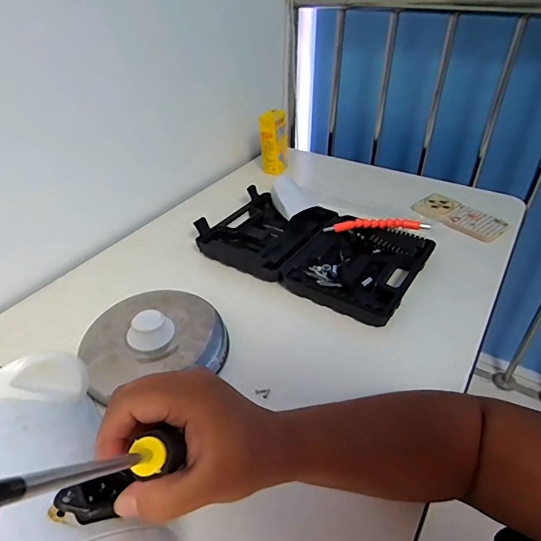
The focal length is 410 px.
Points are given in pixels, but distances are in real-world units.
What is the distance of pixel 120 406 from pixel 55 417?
6.8 centimetres

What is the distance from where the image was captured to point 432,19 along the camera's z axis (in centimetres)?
85.9

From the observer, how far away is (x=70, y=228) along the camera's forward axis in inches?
38.14

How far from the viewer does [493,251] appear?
28.11 inches

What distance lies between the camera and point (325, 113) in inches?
44.23

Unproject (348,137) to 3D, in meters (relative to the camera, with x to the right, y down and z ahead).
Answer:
(0.217, -0.371, 1.151)

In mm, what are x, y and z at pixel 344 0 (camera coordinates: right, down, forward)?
(169, -620, 947)

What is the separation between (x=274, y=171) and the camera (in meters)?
0.958

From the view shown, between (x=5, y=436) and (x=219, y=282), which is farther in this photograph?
(x=219, y=282)

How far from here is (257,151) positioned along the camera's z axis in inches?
41.87

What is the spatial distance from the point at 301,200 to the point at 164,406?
582 mm

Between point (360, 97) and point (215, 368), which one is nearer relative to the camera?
point (215, 368)

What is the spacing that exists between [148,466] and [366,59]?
1021 millimetres

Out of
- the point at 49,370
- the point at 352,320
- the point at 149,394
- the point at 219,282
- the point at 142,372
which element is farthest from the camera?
the point at 219,282

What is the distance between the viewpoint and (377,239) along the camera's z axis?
2.220ft

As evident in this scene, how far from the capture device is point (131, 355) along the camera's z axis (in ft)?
1.630

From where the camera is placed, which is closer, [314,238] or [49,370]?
[49,370]

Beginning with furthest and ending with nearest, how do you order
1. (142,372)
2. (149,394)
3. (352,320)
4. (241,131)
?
(241,131) > (352,320) > (142,372) > (149,394)

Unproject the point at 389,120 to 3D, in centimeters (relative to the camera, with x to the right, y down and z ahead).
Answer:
(30.6, -38.3, 105.3)

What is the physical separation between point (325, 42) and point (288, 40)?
9.6 centimetres

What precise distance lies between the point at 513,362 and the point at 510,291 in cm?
27.1

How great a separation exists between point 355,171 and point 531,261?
50.7 centimetres

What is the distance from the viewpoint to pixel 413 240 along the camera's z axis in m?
0.670
